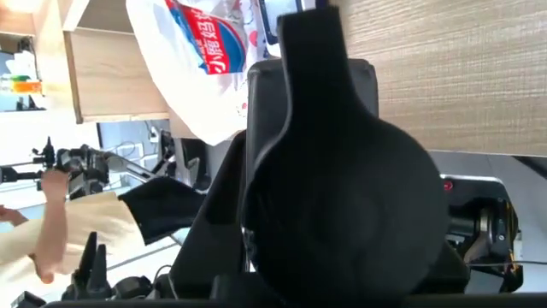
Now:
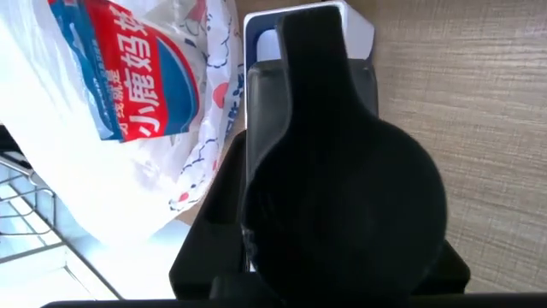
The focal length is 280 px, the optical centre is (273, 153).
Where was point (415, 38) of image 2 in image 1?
out of view
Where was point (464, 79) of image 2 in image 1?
out of view
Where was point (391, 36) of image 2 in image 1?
out of view
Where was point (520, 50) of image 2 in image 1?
out of view
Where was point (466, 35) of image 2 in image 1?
out of view
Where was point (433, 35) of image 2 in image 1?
out of view
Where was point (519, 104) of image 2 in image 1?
out of view
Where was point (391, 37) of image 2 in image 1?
out of view
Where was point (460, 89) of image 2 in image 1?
out of view
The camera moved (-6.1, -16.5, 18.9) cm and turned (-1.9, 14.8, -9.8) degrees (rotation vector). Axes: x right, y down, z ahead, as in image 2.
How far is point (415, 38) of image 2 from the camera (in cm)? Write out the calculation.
Same point in image 1: out of view, so can't triangulate
Depth ≈ 19.8 cm
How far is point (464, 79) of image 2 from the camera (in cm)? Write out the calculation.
Same point in image 1: out of view, so can't triangulate
Depth ≈ 18.1 cm
